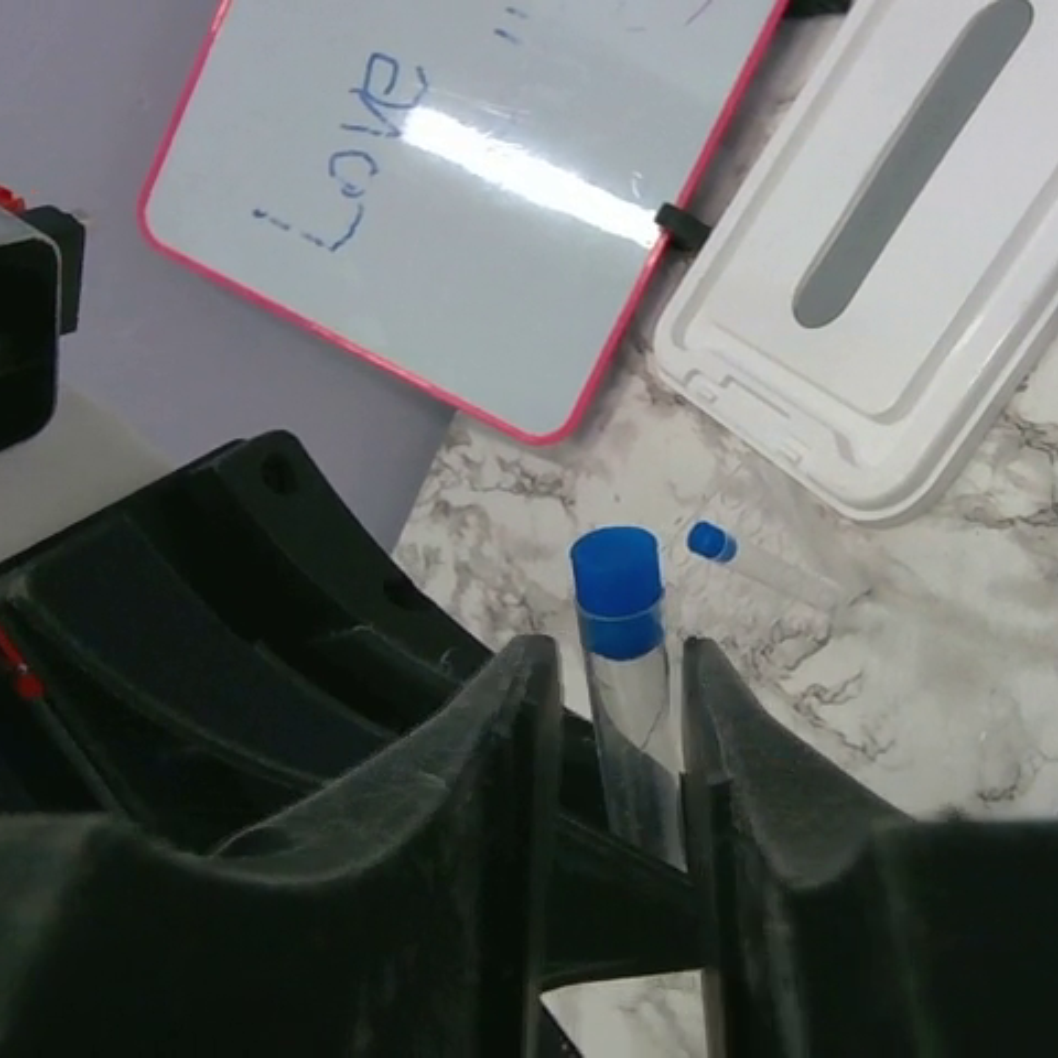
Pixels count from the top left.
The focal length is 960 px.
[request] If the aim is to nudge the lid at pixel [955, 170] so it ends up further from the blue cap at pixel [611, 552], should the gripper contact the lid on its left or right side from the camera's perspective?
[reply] left
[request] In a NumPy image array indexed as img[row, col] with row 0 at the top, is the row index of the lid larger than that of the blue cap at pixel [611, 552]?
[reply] no
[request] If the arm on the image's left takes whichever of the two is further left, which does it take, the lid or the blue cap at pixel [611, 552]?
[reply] the blue cap
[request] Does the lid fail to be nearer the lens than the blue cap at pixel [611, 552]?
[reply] yes
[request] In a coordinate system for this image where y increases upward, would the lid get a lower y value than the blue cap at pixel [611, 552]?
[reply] no
